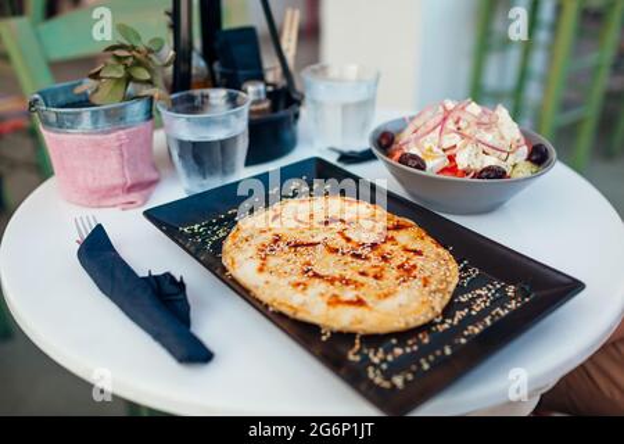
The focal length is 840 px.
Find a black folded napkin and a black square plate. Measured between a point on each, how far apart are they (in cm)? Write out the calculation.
Black folded napkin: pixel (143, 297), depth ≈ 62.3 cm
Black square plate: pixel (406, 354), depth ≈ 58.0 cm
Gap in the image plane ≈ 19.3 cm
Depth gap = 62.3 - 58.0 = 4.3 cm
Total distance = √(gap in the image plane² + depth gap²) = √(19.3² + 4.3²) = 19.8 cm
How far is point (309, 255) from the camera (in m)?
0.67
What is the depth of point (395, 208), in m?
0.74
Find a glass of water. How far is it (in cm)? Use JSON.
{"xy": [207, 136], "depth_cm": 77.3}
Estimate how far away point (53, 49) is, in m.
0.98
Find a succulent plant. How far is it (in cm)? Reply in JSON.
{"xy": [129, 70], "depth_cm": 75.8}
